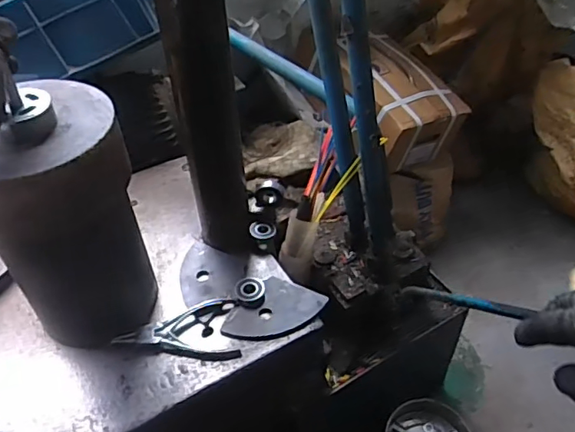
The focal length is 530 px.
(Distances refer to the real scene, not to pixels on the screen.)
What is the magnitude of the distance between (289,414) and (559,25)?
2.997ft

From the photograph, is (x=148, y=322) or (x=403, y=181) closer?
(x=148, y=322)

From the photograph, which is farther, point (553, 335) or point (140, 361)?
point (140, 361)

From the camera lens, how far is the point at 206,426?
85.9 cm

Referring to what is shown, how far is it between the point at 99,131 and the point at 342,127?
33.6 centimetres

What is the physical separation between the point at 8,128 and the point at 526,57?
110.1cm

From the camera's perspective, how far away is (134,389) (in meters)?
0.57

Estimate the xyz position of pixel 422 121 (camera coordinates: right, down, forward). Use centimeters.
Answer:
(27.9, -19.4, 108.0)

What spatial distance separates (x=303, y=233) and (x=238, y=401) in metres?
0.31

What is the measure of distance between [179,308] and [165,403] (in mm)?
118

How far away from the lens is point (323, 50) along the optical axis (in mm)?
638

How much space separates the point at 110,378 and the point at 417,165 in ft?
2.88

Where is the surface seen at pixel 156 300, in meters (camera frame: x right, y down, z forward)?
(-0.158, 0.102, 0.656)

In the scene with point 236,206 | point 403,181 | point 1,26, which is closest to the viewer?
point 1,26

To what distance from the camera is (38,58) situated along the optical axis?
0.75 m

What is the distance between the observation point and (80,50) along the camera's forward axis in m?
0.77

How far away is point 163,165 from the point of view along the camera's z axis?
847mm

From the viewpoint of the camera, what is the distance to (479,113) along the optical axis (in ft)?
4.41

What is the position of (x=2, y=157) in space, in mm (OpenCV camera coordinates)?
(-231, -48, 448)

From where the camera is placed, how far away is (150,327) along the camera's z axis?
0.61 meters

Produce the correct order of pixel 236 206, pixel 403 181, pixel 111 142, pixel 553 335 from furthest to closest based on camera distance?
pixel 403 181, pixel 236 206, pixel 111 142, pixel 553 335

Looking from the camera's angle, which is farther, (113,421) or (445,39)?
(445,39)

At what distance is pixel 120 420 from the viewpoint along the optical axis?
1.799ft
